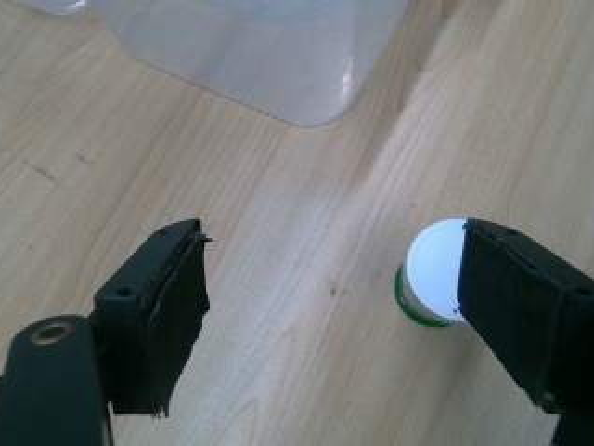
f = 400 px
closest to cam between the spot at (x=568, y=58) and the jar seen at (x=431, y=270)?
the jar seen at (x=431, y=270)
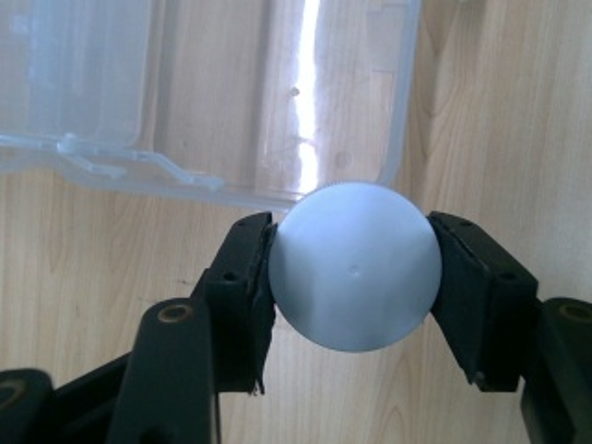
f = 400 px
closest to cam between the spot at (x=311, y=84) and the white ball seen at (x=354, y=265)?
the white ball seen at (x=354, y=265)
